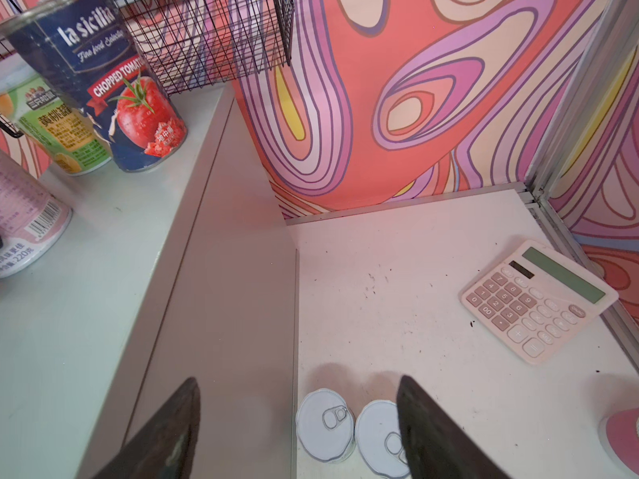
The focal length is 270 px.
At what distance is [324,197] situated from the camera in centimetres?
63.6

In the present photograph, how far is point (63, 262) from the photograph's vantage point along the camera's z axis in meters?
0.177

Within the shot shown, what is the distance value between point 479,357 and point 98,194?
510 mm

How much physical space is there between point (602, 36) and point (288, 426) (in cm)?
67.1

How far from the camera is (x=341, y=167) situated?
0.579 metres

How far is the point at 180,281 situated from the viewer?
0.579 ft

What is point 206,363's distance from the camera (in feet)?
0.638

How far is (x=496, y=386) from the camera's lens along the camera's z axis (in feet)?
1.289

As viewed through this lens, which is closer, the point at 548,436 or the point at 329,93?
the point at 548,436

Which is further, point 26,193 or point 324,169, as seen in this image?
point 324,169

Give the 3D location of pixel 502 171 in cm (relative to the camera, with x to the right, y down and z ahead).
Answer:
(37.4, -13.3, 59.6)

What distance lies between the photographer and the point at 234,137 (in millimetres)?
305

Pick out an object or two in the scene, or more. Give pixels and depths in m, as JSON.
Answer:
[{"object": "pink tin", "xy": [4, 208], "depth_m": 0.168}, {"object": "table", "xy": [403, 290], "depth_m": 0.496}]

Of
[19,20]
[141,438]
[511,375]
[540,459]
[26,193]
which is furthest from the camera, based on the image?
[511,375]

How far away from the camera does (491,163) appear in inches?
22.85

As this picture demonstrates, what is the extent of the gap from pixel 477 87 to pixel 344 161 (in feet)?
0.809

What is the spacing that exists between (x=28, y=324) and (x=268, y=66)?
0.439 metres

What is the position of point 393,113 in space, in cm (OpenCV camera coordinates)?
(13.0, -21.4, 49.9)
